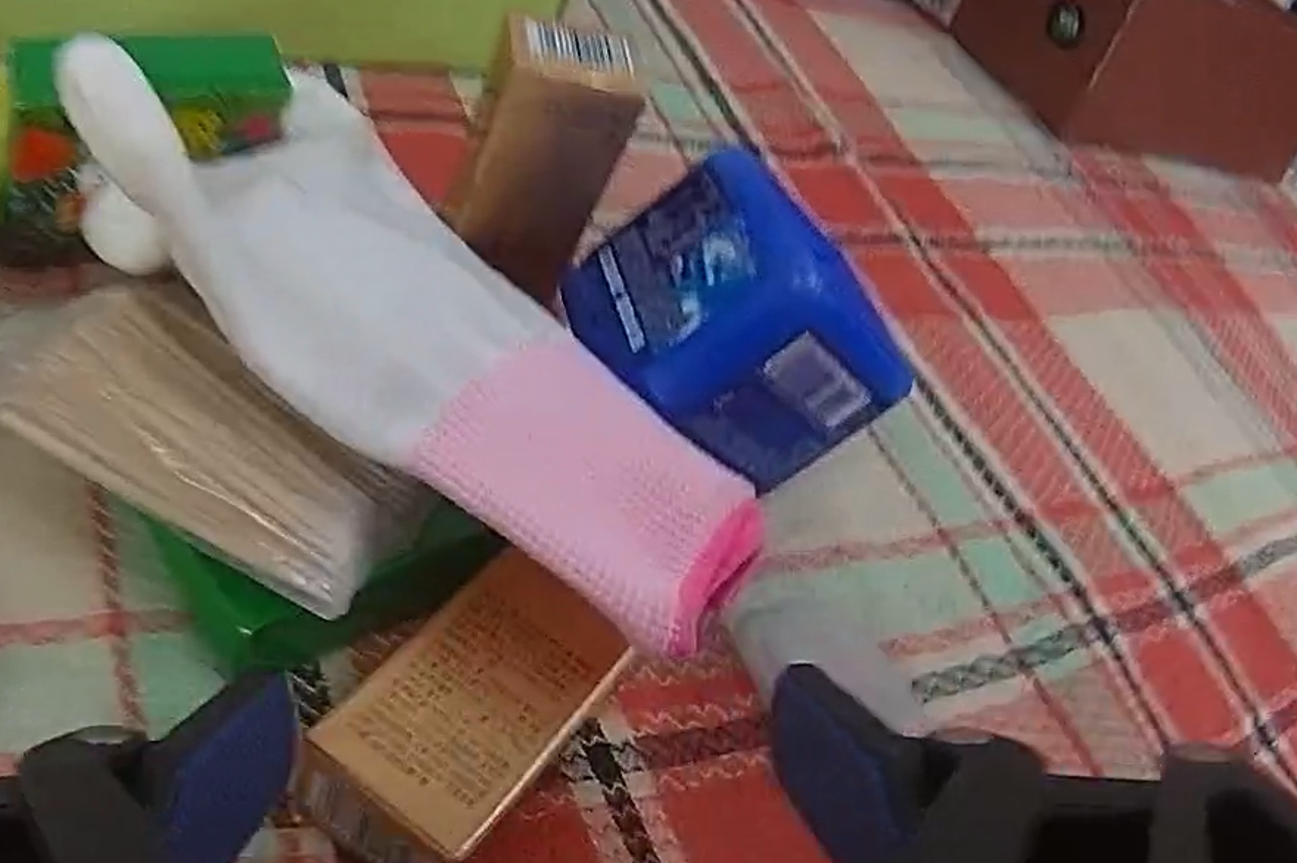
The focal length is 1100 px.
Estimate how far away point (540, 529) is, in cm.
17.2
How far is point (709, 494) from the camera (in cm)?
18.7
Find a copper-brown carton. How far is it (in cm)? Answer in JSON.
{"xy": [467, 734], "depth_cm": 16.5}
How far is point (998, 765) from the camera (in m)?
0.09
